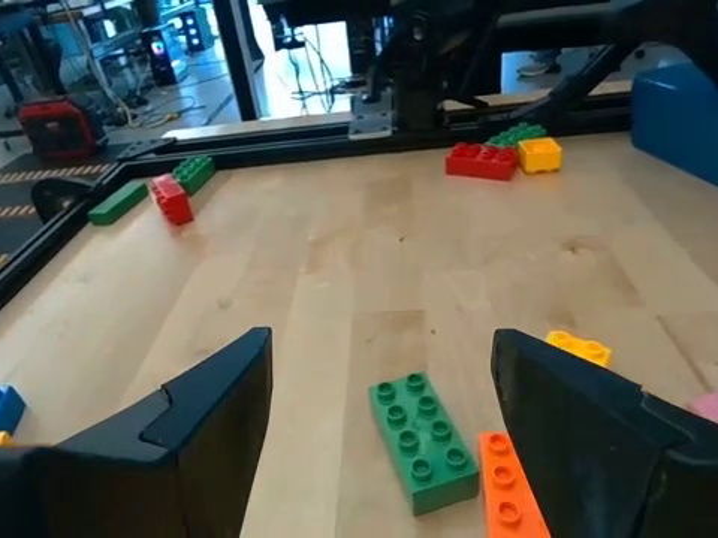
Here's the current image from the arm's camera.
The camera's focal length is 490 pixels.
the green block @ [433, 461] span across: 3 cm
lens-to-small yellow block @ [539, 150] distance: 46 cm
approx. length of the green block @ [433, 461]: 6 cm
